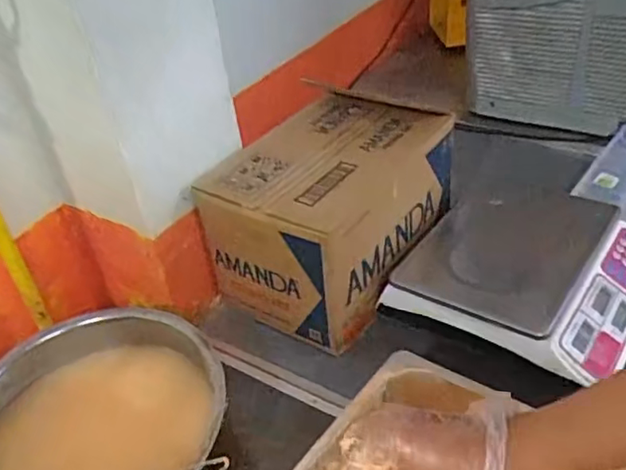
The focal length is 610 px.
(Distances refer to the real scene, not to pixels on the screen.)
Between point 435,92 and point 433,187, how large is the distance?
1.114 meters

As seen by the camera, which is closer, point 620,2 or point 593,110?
point 620,2

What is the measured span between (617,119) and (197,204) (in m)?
0.881

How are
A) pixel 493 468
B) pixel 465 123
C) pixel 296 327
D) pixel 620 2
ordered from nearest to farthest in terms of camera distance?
1. pixel 493 468
2. pixel 296 327
3. pixel 620 2
4. pixel 465 123

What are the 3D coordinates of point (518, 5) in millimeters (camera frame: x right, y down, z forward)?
(416, -462, 1237)

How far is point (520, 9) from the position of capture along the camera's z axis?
1.239m

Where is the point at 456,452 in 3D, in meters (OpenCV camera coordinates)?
(0.115, 0.174, 0.490)

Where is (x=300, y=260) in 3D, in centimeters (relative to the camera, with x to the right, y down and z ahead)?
(-1.7, 3.5, 83.3)

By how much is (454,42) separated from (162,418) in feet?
4.545

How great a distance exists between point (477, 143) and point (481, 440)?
3.234 feet

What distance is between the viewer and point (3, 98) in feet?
2.775

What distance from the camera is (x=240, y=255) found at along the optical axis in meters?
0.912

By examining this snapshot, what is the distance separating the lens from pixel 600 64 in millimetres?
1226

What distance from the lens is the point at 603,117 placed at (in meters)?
1.252

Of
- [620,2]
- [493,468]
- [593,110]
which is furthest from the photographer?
[593,110]

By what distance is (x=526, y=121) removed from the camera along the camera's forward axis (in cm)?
137.5

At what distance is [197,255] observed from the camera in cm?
93.8

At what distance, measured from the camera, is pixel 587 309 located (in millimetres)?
837

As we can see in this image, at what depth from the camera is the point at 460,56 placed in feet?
6.053

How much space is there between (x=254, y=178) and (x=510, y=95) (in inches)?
29.54

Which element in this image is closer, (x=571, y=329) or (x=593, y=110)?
(x=571, y=329)

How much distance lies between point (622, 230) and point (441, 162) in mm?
298
